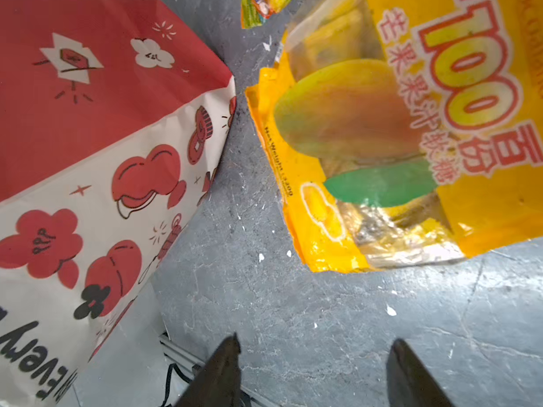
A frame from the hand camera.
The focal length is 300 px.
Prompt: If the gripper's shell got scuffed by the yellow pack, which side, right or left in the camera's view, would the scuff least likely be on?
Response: left

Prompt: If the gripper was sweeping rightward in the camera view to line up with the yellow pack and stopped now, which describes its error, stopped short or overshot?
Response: stopped short

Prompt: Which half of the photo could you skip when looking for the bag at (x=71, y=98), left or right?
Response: right

